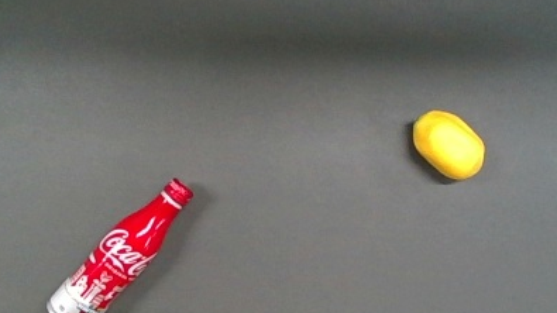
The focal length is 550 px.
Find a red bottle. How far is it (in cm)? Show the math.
Location: (130, 246)
Endpoints: (104, 239), (141, 272)
Size in the image = √((141 − 104)² + (272 − 239)²) = 50 px
Actual size ≈ 4.8 cm
Distance = focal length × actual size ÷ size in the image = 550 × 4.8 ÷ 50 = 52.8 cm
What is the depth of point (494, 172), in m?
0.586
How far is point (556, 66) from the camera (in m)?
0.580
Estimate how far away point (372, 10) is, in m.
0.578
